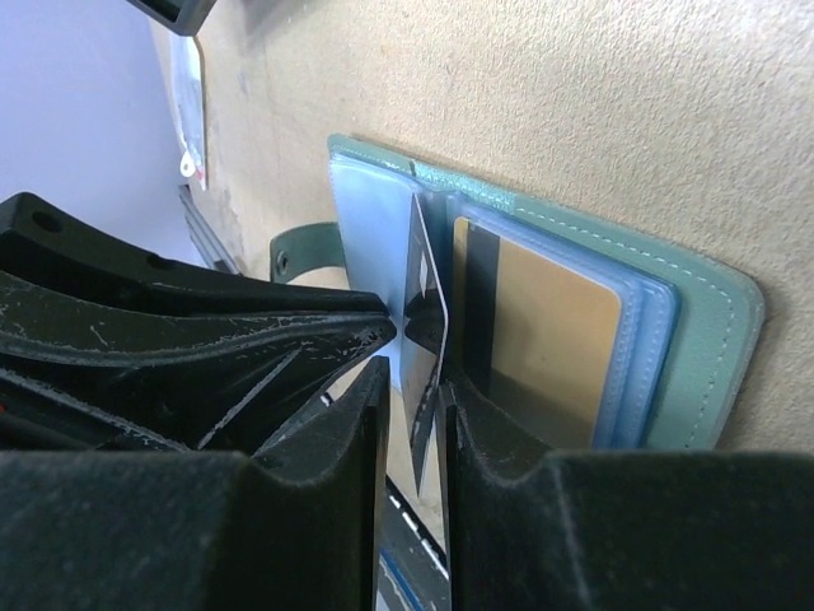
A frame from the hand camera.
Suppose the orange-tan card at [547, 330] gets nudged to the left in the picture; would it end up more centred? yes
The orange-tan card at [547, 330] gets reached by a sideways scan starting at the image centre if the scan goes which way, left or right? right
